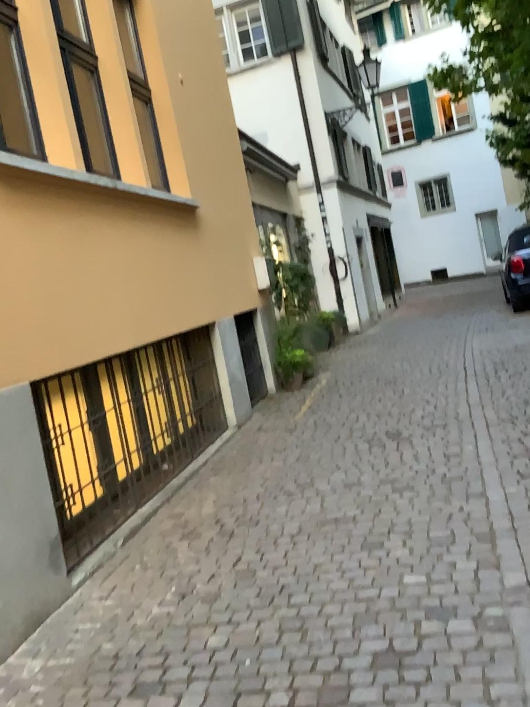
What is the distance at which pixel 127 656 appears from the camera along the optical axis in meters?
3.00

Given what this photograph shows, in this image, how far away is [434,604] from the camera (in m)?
2.96

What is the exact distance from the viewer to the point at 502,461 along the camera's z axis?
4.48 meters

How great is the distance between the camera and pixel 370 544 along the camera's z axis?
3.64m

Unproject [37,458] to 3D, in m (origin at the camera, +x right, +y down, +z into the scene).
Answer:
(-1.03, 0.47, 3.73)

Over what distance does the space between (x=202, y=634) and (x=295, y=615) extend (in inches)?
13.9

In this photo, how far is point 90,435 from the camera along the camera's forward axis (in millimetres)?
4563

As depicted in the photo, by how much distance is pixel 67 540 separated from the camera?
3935 millimetres

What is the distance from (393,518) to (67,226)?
91.6 inches

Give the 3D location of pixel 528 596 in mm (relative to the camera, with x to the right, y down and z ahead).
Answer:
(932, 859, 2882)

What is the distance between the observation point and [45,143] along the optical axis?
4.45m

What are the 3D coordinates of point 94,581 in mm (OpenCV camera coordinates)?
(-785, 1046, 3787)

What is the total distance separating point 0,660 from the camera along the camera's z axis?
10.4 ft

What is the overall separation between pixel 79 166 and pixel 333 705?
11.0 ft

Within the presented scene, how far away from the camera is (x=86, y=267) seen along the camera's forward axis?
4.55m
